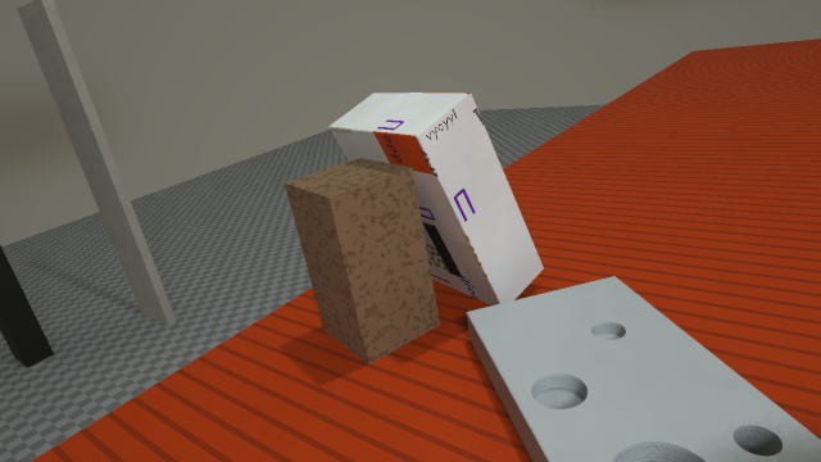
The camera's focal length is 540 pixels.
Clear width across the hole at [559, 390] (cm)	2.2cm
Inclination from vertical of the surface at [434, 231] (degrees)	19 degrees
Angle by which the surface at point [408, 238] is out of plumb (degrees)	0 degrees
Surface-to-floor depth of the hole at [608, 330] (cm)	0.6cm
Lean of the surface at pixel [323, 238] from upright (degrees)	0 degrees
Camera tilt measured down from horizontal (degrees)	21 degrees
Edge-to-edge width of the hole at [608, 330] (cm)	1.5cm
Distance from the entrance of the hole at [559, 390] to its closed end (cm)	0.8cm
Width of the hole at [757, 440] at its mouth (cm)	1.4cm
